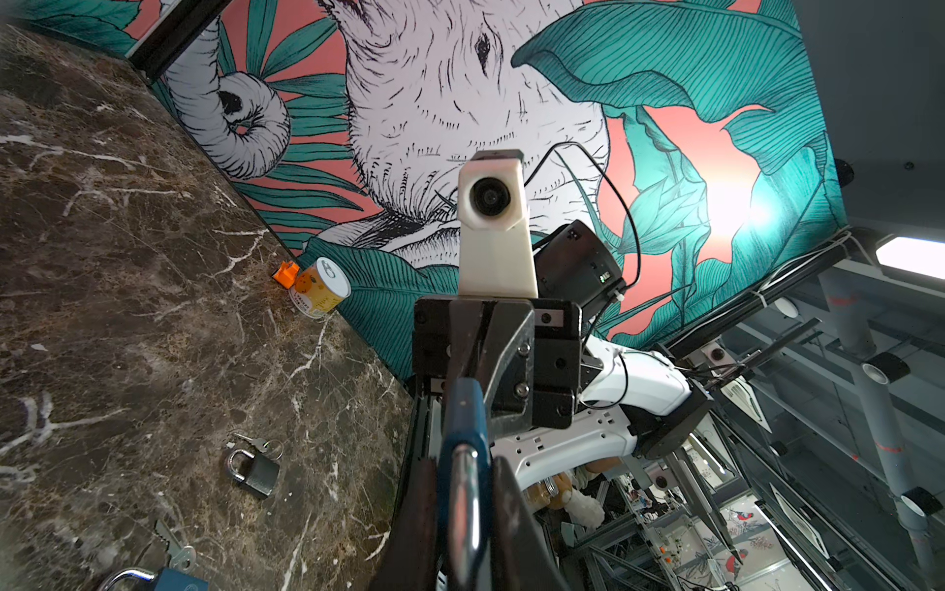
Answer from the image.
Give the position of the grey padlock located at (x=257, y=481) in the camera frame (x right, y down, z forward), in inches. -7.8, 7.0, 12.6
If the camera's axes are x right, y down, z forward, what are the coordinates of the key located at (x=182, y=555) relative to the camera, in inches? -8.4, 7.6, 9.9
